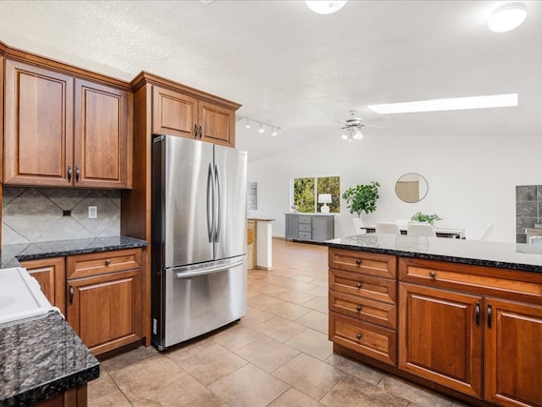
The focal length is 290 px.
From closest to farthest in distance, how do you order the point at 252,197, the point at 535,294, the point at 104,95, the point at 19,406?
the point at 19,406 → the point at 535,294 → the point at 104,95 → the point at 252,197

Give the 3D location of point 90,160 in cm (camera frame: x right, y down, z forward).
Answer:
(-147, -35, 226)

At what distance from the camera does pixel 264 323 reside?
291 cm

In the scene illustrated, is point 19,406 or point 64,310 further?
point 64,310

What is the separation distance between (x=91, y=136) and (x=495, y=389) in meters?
3.18

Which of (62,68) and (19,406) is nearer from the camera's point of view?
(19,406)

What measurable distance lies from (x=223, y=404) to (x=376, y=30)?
9.24 feet

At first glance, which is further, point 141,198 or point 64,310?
point 141,198

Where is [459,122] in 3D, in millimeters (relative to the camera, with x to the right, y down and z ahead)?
(3179, -1371, 4971)

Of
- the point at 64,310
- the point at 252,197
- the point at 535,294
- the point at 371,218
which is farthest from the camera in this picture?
the point at 252,197

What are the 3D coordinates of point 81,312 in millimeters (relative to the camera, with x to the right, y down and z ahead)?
(-1369, 782, 1999)

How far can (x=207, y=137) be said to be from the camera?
2.76 meters

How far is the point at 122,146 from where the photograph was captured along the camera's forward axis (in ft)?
8.00

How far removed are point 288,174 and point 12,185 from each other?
761 centimetres

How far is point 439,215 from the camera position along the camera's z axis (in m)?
6.52

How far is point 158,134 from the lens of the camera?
238cm

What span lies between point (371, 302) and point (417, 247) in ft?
1.66

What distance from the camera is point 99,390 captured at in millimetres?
1816

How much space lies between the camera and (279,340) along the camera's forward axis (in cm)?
257

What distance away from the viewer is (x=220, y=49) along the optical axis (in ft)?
8.31

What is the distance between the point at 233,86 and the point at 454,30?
2288 millimetres

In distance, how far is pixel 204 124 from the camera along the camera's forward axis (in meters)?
2.74

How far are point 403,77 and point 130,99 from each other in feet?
9.02
